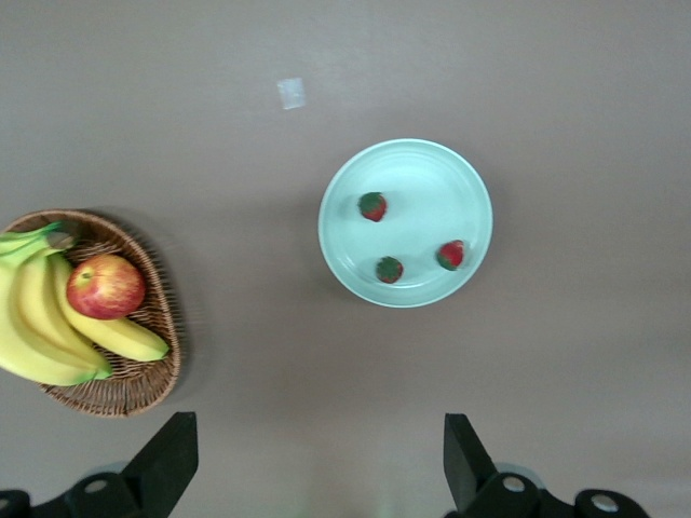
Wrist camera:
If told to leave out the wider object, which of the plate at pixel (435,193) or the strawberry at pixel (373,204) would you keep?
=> The strawberry.
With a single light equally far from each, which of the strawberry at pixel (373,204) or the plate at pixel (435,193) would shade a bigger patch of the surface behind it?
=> The plate.
